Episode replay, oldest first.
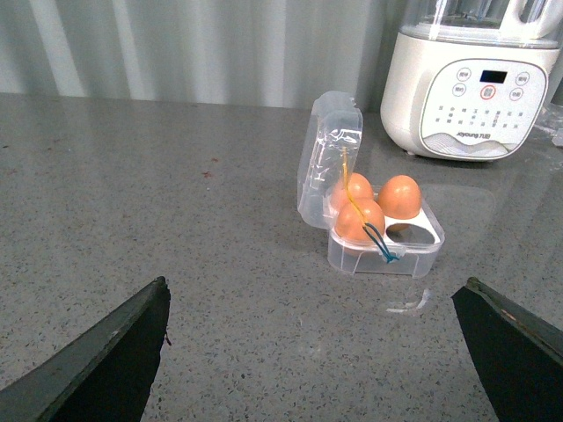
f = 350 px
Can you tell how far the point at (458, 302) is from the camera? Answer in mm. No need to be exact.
It's 100 mm away.

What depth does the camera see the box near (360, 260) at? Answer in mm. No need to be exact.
The box near (360, 260) sits about 302 mm away.

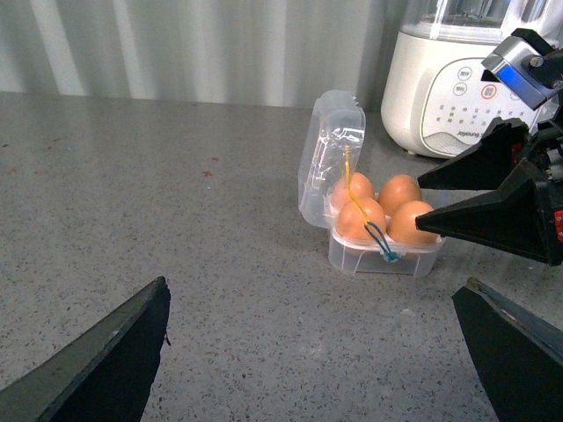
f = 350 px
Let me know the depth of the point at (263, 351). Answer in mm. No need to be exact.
Close to 237 mm.

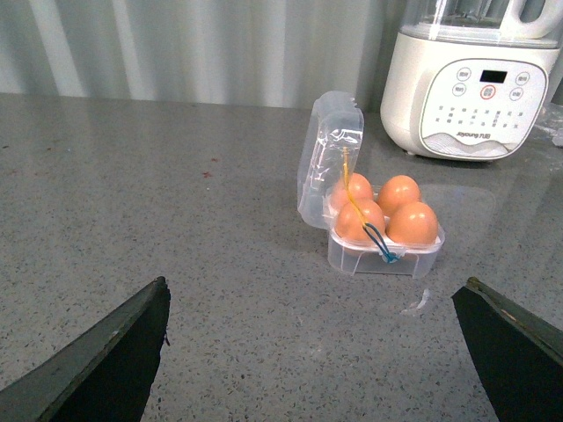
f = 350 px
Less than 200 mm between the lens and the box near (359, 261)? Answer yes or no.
no

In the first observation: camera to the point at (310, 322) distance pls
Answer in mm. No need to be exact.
Looks like 262 mm.

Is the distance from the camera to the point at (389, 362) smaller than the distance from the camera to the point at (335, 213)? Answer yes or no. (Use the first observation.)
yes

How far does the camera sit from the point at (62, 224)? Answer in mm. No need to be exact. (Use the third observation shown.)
Maybe 352 mm.

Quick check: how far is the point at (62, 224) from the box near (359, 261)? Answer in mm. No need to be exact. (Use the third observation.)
That's roughly 294 mm.

